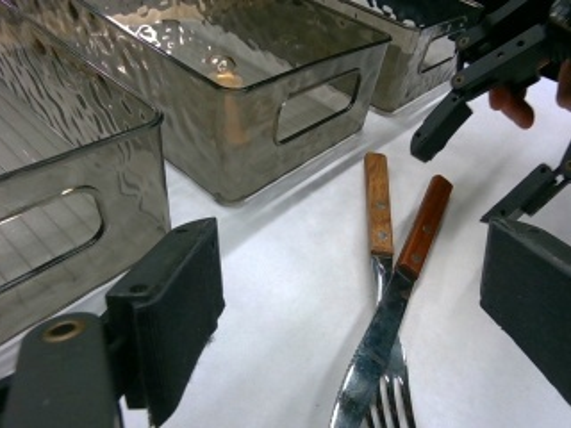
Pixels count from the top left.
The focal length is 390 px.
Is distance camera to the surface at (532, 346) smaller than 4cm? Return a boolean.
false
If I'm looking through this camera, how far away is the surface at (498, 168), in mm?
304mm
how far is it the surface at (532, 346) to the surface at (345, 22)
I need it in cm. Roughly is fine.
27cm
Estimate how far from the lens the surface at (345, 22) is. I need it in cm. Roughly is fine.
28cm
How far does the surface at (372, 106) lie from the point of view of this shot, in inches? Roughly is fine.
13in
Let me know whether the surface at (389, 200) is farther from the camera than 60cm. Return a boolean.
false
